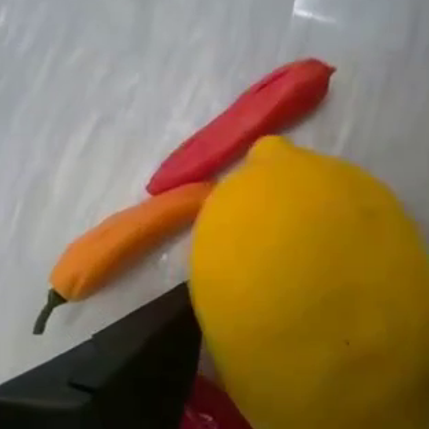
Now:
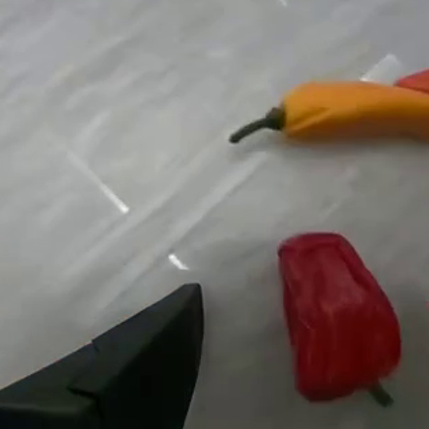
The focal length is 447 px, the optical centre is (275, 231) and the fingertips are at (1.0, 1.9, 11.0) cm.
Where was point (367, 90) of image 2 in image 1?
[102, 238]
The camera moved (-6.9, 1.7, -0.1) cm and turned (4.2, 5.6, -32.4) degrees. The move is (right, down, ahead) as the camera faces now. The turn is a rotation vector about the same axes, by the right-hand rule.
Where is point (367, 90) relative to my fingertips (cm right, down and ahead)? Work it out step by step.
Same point in image 1: (102, 238)
Lens distortion: small
With the camera's turn undone = (102, 238) rotated by (-4.2, -5.6, 32.4) degrees = (68, 160)
Shift in x = 68 - 367 = -299 px
Pixels from centre = 68 - 275 = -207 px
Depth = (focal length · move right - pixels from centre · move ahead) / shift = (447 · (-6.9) - (-207) · (-0.1)) / (-299) = (-3084.3 - 20.7) / (-299) = -3105 / (-299) = 10.4 cm
Right of the camera = (x - centre x) · depth / focal length = (367 - 275) · 10.4 / 447 = 2.1 cm
Down from the camera = (y - centre y) · depth / focal length = (90 - 231) · 10.4 / 447 = -3.3 cm
Offset = (right, down, depth) - fingertips = (2.1, -3.3, 10.4) - (1.0, 1.9, 11.0) = (1.1, -5.2, -0.6) cm
Would closing now pinch that exact spot? no
